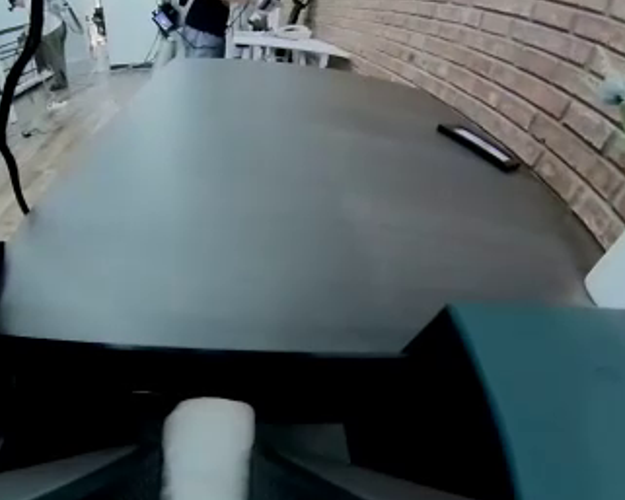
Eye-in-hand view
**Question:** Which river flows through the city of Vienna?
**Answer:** The Danube

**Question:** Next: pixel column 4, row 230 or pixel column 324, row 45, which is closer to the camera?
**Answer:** Pixel column 4, row 230

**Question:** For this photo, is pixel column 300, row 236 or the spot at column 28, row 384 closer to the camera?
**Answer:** The spot at column 28, row 384

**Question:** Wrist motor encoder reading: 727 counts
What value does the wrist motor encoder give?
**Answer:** 727 counts

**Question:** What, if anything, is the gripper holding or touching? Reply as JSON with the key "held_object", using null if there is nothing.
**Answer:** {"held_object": null}

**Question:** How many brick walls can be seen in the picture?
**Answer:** There is one brick wall.

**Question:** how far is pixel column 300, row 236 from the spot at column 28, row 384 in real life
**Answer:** 216 mm

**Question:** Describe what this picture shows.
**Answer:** A wide-angle view across a mostly bare dark grey table beside a brick wall, with a flat dark-edged object near the wall, a teal object in the near right corner, and people and a white table in the background.

